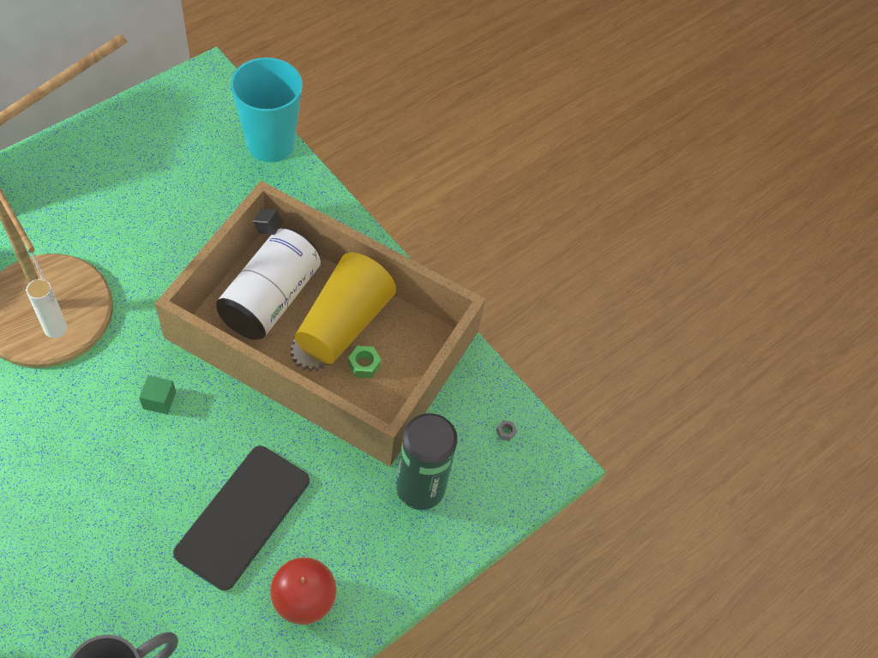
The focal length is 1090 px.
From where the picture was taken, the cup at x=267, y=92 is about 4.4 feet away.
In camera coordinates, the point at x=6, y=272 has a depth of 4.1 feet.
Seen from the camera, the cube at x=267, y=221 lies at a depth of 4.0 feet.
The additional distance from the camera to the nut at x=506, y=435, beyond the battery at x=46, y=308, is 0.8 feet.
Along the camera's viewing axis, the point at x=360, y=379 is 4.0 feet out.
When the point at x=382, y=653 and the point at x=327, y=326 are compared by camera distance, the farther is the point at x=382, y=653.
